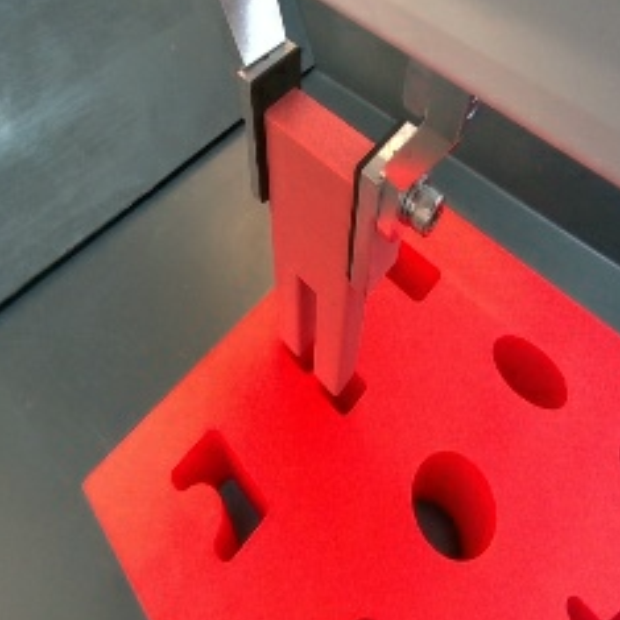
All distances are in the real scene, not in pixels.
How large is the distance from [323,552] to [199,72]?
0.318 meters

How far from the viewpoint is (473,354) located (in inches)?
8.35

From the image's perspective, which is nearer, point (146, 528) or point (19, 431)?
point (146, 528)

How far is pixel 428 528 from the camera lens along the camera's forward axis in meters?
0.216

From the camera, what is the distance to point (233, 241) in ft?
1.035

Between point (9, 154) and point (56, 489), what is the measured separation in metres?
0.186

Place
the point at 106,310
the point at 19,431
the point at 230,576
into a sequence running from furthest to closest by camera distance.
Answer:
1. the point at 106,310
2. the point at 19,431
3. the point at 230,576

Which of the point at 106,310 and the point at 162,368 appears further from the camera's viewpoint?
the point at 106,310

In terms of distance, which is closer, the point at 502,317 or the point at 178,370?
the point at 502,317

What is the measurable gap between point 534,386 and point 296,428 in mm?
131

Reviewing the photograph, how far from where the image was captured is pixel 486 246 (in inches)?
9.67

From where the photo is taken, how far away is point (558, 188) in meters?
0.309

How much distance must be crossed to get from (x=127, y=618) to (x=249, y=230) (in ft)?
0.675

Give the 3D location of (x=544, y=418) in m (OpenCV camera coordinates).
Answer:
(0.111, 0.038, 0.196)

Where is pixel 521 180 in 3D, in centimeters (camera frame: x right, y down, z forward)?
(16.6, -7.6, 32.6)

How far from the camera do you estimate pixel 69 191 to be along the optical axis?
0.305m

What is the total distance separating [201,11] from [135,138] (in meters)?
0.110

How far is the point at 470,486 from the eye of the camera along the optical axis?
0.194 meters

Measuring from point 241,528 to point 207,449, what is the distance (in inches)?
1.67

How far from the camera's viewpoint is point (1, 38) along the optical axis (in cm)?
28.8

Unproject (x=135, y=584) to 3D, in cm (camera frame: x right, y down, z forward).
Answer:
(-7.0, 8.3, 16.3)

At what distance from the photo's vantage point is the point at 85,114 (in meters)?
0.312

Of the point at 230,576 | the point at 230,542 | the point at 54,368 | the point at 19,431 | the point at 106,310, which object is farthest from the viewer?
the point at 106,310
